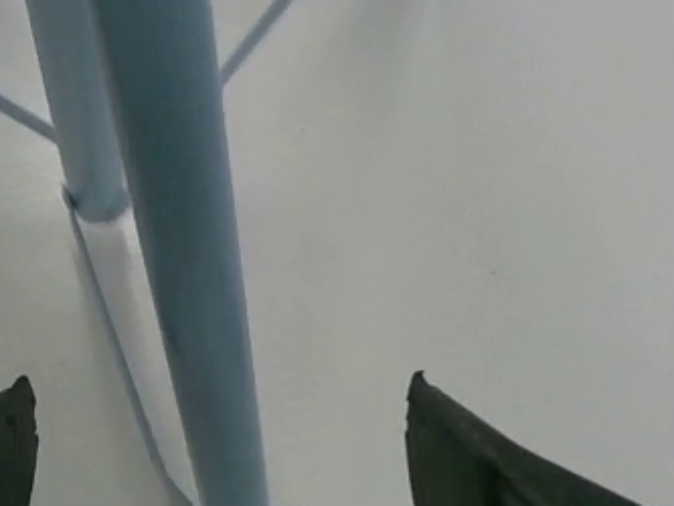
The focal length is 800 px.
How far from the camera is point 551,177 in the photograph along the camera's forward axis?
13.78 inches

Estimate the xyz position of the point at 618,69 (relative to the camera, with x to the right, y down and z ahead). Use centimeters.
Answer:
(12.4, -8.1, 37.3)

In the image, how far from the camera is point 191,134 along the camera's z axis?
0.092 metres

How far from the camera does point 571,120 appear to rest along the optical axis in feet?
1.181

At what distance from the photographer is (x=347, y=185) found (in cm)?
32.7

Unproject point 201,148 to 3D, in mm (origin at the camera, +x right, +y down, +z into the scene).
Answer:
(-16, -12, 94)

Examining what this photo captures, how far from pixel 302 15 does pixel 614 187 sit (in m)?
0.152

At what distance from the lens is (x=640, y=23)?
382 millimetres

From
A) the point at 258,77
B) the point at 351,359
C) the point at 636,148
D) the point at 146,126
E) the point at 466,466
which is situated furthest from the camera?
the point at 636,148

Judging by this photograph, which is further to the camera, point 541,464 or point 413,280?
point 413,280

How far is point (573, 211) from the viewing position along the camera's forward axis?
13.70 inches

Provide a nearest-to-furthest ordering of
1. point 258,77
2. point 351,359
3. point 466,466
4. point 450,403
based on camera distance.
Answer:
point 466,466, point 450,403, point 351,359, point 258,77

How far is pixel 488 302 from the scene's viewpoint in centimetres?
32.8

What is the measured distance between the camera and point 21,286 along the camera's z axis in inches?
11.25

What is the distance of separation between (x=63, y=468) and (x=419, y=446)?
0.592 ft

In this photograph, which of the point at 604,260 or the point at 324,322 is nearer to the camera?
the point at 324,322

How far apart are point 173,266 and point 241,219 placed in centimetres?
21.0

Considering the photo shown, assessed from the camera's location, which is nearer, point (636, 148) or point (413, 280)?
point (413, 280)

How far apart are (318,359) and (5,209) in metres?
0.133

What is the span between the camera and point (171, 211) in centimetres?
9.8

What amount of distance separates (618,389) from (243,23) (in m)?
0.215

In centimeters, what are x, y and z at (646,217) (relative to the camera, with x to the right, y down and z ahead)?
(13.1, -1.5, 35.5)

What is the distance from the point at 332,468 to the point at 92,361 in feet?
0.323
